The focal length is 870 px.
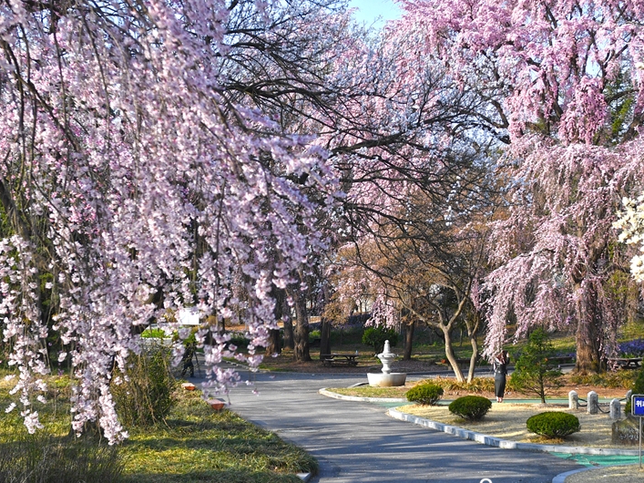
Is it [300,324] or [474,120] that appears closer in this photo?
[474,120]

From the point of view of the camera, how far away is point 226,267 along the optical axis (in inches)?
214

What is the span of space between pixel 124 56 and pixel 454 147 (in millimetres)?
24241

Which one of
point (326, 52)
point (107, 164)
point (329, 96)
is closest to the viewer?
point (107, 164)

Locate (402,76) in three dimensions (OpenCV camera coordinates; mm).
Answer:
(2339, -4844, 25469)

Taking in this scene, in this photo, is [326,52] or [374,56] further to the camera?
[374,56]

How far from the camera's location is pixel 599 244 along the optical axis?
27016 millimetres

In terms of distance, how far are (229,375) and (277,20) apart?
1104 centimetres

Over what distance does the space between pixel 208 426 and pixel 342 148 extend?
6.98 metres

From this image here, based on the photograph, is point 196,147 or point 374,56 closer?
point 196,147

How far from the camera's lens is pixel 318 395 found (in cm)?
2754

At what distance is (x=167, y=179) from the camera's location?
548 centimetres

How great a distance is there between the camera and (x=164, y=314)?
7891 millimetres

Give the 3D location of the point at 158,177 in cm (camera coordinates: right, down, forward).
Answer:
(-102, -40, 534)

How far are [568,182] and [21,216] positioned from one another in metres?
22.5

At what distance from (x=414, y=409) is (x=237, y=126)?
18.0 meters

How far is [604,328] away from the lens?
2859 cm

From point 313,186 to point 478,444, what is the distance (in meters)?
10.0

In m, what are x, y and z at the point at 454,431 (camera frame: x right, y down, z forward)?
(2.74, 3.96, 18.71)

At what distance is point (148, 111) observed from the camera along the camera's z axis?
5.27m

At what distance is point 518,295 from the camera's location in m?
27.1

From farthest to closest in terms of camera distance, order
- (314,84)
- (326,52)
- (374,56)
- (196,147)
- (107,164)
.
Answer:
(374,56) > (326,52) > (314,84) > (107,164) > (196,147)

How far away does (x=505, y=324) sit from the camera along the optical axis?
27.3m
